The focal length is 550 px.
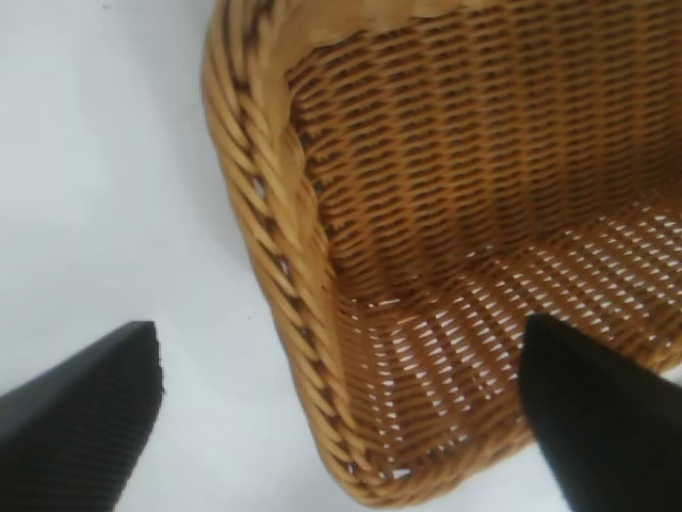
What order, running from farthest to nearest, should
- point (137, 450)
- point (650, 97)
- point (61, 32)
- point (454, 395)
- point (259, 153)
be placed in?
point (650, 97) > point (454, 395) > point (61, 32) > point (259, 153) > point (137, 450)

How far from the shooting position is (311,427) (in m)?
0.184

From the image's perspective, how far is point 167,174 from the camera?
223 mm

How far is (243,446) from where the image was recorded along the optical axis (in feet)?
0.923

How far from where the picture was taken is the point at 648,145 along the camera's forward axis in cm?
29.5

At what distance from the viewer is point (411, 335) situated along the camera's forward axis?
0.263 metres

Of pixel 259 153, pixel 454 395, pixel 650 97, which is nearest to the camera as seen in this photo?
pixel 259 153

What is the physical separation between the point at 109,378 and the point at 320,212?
0.514 ft

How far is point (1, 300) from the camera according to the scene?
21.6 cm

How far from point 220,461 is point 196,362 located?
0.203 ft

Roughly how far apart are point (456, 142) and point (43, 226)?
0.579ft

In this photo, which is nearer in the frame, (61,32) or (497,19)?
(61,32)

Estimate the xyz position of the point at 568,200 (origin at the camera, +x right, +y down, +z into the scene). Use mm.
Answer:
(116, -22, 291)

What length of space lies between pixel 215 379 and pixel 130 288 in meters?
0.061

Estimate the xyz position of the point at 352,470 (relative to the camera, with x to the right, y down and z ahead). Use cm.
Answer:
(0.2, 7.9, 19.1)

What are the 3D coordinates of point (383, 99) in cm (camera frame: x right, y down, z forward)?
(1.5, -6.1, 23.5)

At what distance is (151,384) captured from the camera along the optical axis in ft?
0.361

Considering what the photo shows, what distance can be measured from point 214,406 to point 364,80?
0.167 m

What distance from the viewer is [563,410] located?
0.098 metres

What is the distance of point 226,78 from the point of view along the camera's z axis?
13.5cm

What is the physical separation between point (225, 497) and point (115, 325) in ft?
0.394

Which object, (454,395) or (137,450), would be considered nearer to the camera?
(137,450)

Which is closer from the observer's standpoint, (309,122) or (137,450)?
(137,450)
